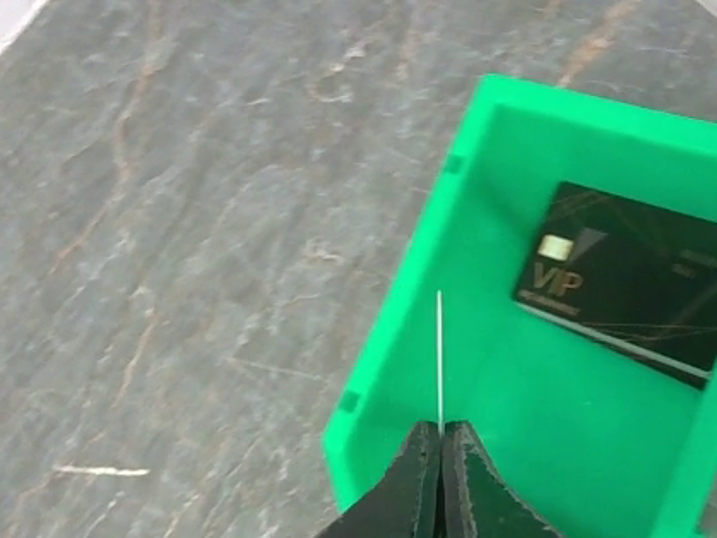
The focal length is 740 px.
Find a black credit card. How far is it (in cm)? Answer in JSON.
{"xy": [637, 271], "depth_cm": 28.4}
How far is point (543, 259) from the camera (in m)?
0.300
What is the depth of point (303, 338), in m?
0.360
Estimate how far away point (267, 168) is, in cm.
39.2
